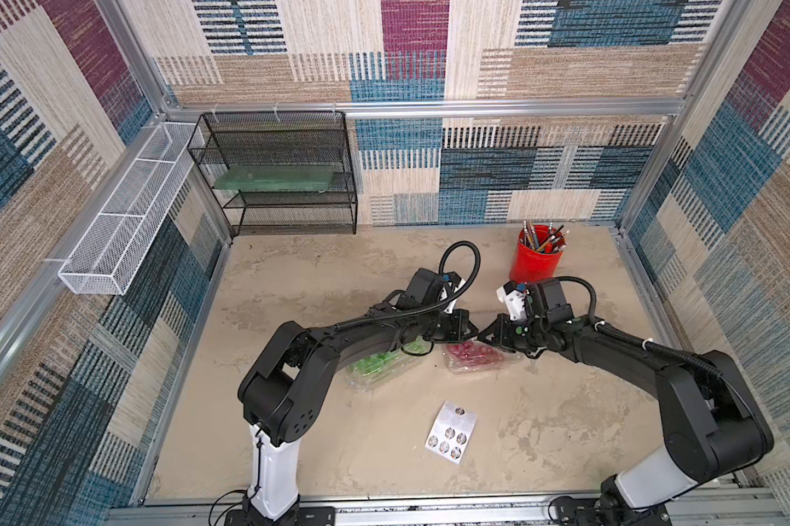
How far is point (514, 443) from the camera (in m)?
0.850
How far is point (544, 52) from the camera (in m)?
0.881
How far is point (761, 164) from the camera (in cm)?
77.9
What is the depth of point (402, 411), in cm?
90.0
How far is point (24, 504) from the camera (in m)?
0.609
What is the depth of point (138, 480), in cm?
85.6
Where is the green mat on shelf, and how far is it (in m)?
(242, 178), 0.993 m
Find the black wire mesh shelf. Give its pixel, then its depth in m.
(294, 174), 0.999 m
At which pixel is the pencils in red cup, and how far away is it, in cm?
(555, 241), 98.5 cm
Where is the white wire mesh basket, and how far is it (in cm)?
(102, 266), 70.4 cm
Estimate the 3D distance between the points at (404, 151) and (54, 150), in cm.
70.1
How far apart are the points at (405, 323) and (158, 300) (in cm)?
61.0
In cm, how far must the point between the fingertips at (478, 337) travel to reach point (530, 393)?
16.7
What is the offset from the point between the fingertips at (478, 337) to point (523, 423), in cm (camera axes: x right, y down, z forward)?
8.6, 17.5, -4.2
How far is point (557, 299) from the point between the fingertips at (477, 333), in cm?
21.7
